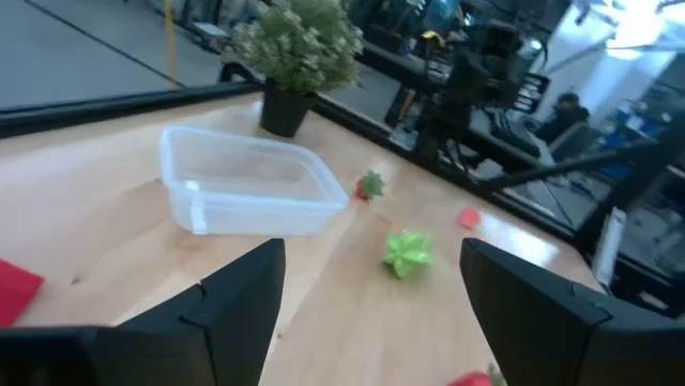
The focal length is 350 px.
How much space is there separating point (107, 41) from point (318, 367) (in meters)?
2.955

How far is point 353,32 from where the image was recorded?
0.483 meters

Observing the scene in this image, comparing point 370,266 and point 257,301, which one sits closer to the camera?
point 257,301

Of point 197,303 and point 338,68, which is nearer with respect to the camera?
point 197,303

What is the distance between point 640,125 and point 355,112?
2954 mm

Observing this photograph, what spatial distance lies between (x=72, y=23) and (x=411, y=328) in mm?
3184

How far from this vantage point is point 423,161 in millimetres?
719

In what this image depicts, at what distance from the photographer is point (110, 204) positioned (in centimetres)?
29.2

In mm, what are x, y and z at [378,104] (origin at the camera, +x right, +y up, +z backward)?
(101, 279, -1053)

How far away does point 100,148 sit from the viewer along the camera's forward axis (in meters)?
0.349

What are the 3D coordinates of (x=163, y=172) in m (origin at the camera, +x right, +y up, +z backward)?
(-0.143, 0.019, -0.272)

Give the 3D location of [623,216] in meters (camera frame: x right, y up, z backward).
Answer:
(0.518, -0.036, -0.638)

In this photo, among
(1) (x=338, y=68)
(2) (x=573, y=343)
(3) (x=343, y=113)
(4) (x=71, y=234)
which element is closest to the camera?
(2) (x=573, y=343)

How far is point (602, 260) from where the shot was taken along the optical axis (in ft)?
2.041

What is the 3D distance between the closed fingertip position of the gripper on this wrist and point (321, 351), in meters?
0.177

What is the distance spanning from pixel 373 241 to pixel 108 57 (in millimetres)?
2562

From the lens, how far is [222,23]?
3.330m

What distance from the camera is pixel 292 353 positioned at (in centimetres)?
24.4

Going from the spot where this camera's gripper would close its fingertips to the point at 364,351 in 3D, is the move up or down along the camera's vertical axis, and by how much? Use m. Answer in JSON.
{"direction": "down", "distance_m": 0.102}

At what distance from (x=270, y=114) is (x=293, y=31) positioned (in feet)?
0.448

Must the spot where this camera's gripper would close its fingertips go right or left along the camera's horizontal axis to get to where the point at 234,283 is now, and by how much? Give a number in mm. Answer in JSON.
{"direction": "left", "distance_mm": 33}

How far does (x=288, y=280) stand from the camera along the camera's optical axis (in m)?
0.302

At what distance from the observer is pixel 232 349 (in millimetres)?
68

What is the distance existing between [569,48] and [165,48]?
3.248 metres

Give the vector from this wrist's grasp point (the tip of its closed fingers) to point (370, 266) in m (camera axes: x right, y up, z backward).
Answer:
(0.017, -0.055, -0.257)

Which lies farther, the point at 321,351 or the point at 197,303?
the point at 321,351

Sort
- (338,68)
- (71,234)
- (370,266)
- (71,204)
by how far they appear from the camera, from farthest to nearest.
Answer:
(338,68) → (370,266) → (71,204) → (71,234)
